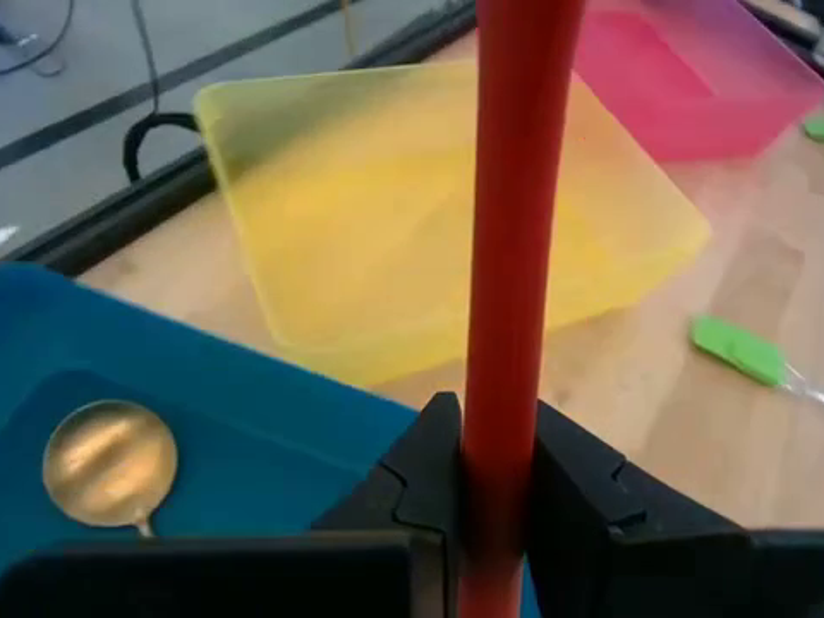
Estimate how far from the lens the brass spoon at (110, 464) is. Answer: 23.6 centimeters from the camera.
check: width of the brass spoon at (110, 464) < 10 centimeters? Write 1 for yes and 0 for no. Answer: 1
